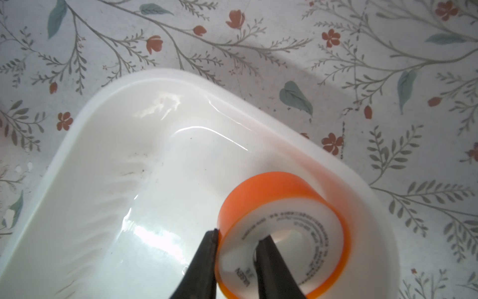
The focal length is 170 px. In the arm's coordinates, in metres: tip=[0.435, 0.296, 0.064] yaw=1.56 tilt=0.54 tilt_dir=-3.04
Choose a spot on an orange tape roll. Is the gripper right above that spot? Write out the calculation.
Orange tape roll: at (274, 206)
Going straight down, the gripper lands at: (237, 241)
Error right in the picture ≈ 0.018 m
Error up in the picture ≈ 0.024 m
Picture right, in the arm's axes = (cos(yaw), sin(yaw)) = (cos(1.56), sin(1.56)) = (0.011, 1.000)
Picture up, in the arm's axes = (-sin(yaw), cos(yaw)) = (-1.000, 0.011)
Move = error right * picture right + error up * picture up = 0.018 * (0.011, 1.000) + 0.024 * (-1.000, 0.011) = (-0.024, 0.018) m
Goal = tip + move = (0.435, 0.296) + (-0.024, 0.018) = (0.411, 0.314) m
Distance to move = sqrt((-0.024)^2 + 0.018^2) = 0.030 m
Lined up (within 0.02 m)? 0.030 >= 0.02, so no
